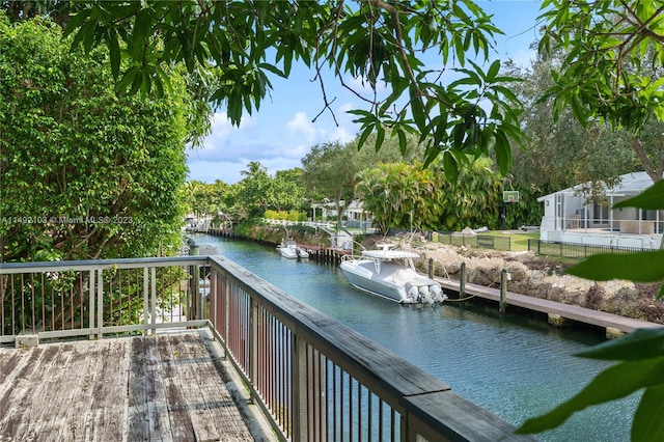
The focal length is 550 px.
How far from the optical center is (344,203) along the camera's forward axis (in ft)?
143

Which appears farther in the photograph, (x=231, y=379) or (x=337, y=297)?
(x=337, y=297)

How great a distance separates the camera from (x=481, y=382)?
1236cm

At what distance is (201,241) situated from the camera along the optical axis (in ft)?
173

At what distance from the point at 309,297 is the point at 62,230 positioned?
15147 millimetres

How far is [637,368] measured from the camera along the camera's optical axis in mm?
270

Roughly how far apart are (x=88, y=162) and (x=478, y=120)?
6.87 m

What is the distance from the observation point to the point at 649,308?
44.7 ft

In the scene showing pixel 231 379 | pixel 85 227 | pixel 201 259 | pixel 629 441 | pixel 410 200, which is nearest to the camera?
pixel 629 441

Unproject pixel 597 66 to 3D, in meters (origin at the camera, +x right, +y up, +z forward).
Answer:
(1.23, 0.72, 2.55)

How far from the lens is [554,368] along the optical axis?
12930mm

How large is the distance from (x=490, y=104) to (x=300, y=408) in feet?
5.42

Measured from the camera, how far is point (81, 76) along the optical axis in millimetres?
7254

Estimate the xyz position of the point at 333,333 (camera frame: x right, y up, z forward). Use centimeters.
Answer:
(1, -42, 206)

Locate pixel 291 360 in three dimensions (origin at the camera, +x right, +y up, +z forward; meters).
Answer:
(-0.20, -0.68, 2.69)

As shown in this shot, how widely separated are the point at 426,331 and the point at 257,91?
51.4 ft

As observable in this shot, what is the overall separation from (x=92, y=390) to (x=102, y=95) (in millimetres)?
4742

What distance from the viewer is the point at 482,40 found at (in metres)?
1.99

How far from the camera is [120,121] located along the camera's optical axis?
24.0 feet

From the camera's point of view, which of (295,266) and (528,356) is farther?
(295,266)

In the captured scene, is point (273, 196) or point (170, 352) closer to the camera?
point (170, 352)

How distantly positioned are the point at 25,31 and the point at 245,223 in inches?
1841

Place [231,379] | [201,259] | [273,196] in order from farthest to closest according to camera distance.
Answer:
[273,196] → [201,259] → [231,379]
